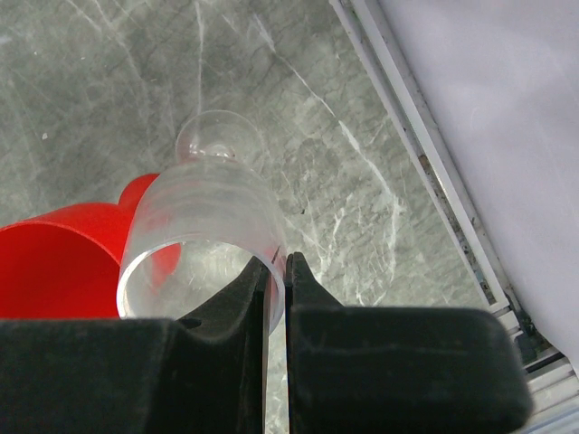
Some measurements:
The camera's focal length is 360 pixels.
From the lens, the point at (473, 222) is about 34 centimetres away.
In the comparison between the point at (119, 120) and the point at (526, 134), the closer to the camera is the point at (526, 134).
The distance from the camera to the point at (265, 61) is 29 centimetres.
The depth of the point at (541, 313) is 35 centimetres.
